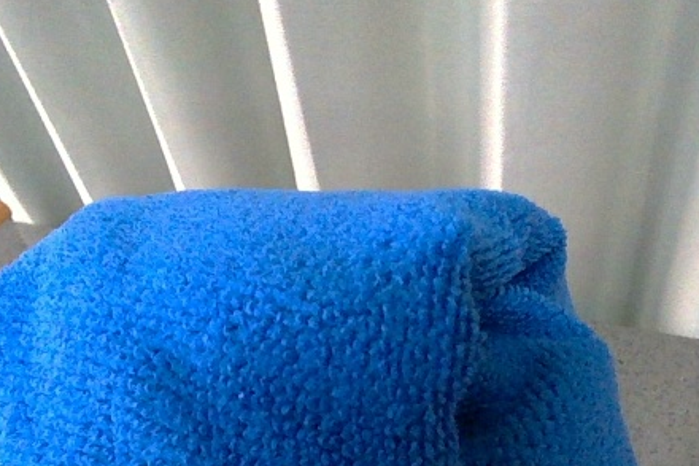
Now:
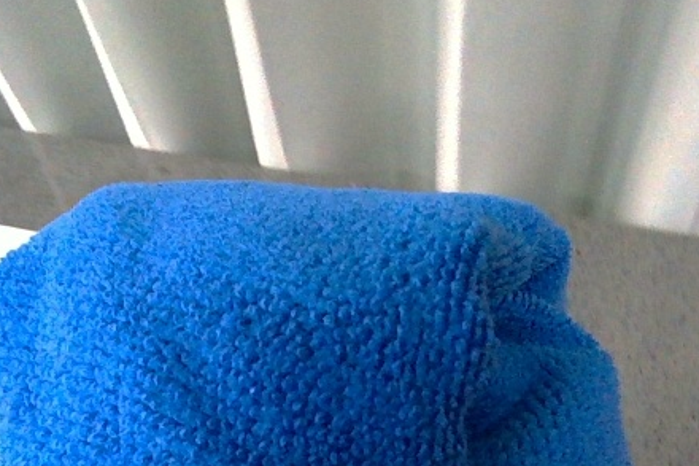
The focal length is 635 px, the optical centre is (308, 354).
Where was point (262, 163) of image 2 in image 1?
hidden
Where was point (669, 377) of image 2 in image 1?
out of view
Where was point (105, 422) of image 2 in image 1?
moved
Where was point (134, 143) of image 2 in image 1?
hidden
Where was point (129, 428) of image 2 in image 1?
moved
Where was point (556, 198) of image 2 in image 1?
[599, 306]
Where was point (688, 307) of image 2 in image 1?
out of view
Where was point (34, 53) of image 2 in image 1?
[115, 171]
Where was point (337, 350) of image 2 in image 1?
moved
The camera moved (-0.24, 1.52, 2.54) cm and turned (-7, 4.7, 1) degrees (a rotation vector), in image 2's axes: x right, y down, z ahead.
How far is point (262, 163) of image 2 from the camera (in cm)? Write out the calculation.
Same point in image 1: hidden, so can't triangulate
Estimated depth ≈ 53.9 cm
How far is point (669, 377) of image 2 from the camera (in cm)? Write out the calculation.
Same point in image 1: out of view, so can't triangulate
Estimated depth ≈ 34.8 cm
